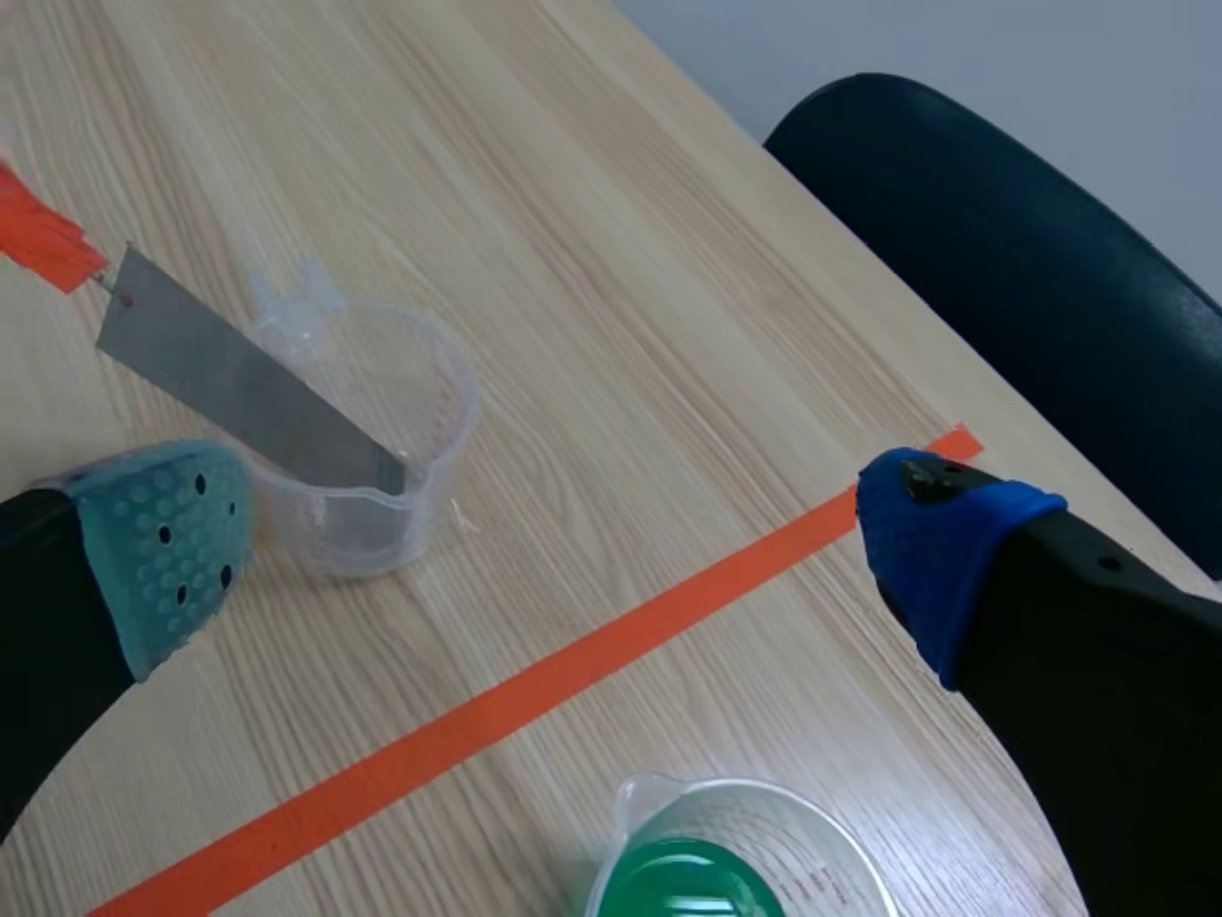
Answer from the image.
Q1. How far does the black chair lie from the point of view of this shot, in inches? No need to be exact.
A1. 19 inches

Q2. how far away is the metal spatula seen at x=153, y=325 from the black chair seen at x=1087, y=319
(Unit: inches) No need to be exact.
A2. 21 inches

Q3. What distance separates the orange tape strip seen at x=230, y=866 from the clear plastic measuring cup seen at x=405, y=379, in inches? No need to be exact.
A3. 9 inches

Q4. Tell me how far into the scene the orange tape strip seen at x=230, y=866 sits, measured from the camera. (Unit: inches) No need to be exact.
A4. 10 inches

